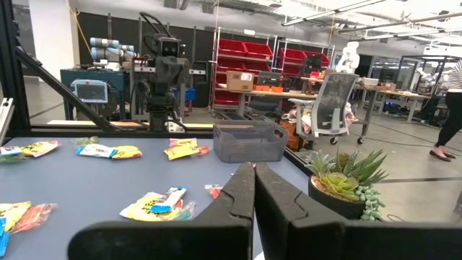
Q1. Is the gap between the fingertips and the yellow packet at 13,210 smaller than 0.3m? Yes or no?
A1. No

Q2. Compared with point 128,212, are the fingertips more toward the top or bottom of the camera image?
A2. Top

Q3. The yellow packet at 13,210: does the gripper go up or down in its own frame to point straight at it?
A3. Down

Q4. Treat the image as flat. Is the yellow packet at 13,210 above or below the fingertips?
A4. Below

